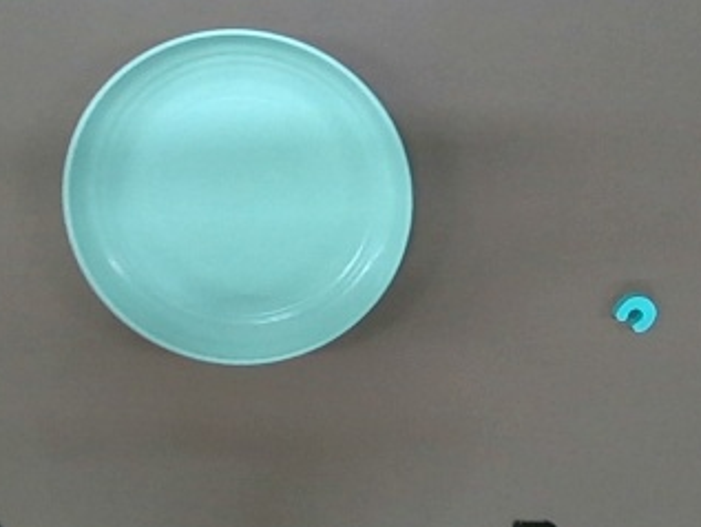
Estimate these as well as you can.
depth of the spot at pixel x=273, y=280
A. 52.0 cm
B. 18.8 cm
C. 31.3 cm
A
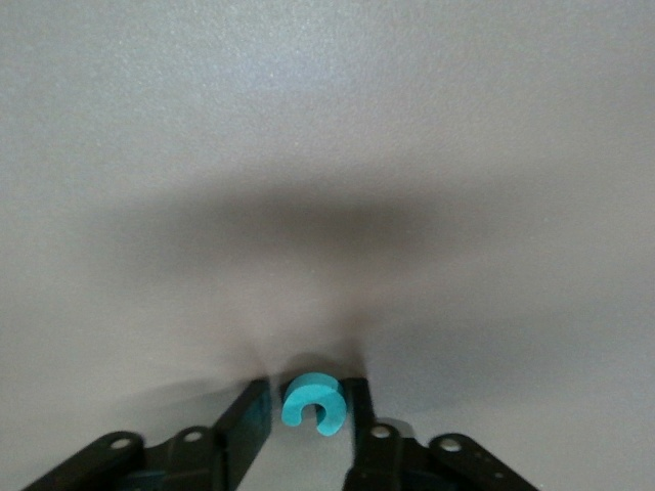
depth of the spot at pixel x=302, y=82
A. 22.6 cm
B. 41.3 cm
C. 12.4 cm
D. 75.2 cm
C
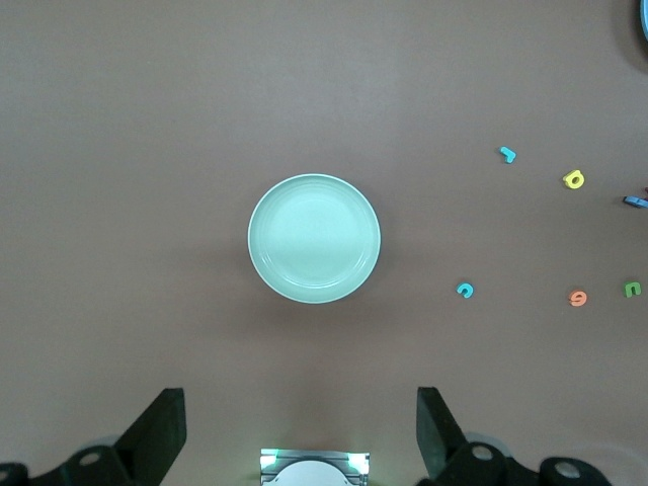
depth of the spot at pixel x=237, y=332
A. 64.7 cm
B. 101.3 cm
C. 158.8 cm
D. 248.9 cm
A
